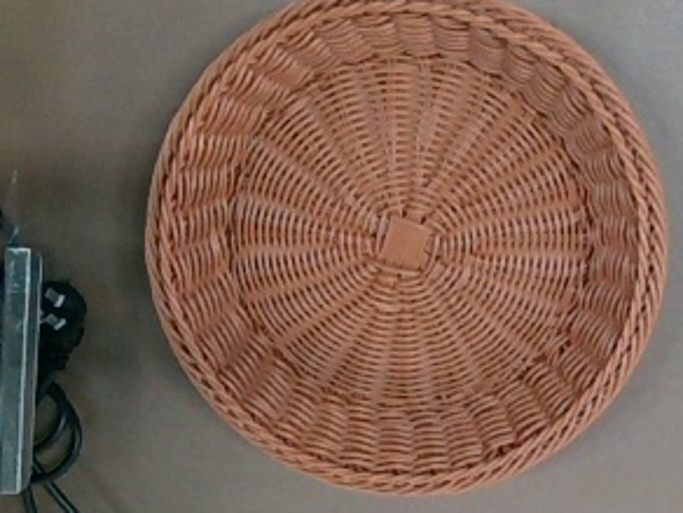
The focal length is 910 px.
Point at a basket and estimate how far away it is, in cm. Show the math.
Position in the image: (408, 242)
Opposite edges: (146, 237), (665, 237)
Span in pixels = 665 - 146 = 519 px
Actual span: about 29.1 cm
Distance from the camera = focal length * actual span / span in pixels = 910 * 29.1 / 519 = 51.0 cm
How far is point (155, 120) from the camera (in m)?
0.55
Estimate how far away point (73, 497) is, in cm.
63.3
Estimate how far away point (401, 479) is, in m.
0.55
